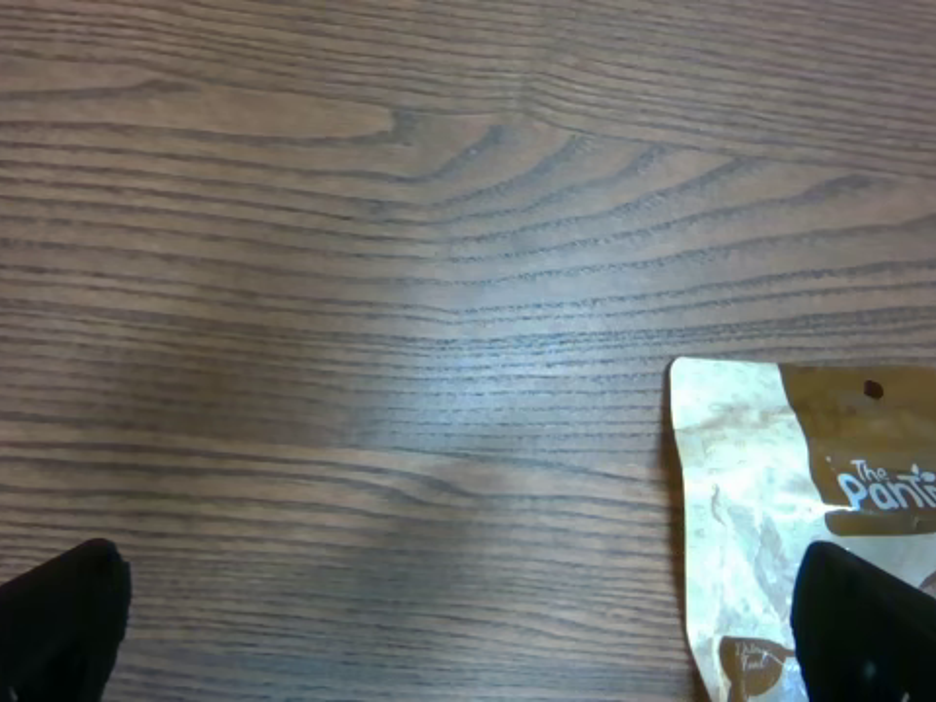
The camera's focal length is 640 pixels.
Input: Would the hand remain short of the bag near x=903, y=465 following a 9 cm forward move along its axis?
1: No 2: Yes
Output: 2
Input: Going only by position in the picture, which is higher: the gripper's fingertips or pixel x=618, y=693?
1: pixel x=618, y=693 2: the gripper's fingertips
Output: 2
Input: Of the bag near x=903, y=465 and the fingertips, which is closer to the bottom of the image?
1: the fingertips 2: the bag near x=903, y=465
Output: 1
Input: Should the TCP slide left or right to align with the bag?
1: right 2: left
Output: 1
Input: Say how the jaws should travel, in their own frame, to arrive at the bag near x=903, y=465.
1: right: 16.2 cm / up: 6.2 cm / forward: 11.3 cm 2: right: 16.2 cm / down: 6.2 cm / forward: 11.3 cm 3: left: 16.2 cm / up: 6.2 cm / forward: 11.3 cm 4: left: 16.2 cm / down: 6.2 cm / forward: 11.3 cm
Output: 2
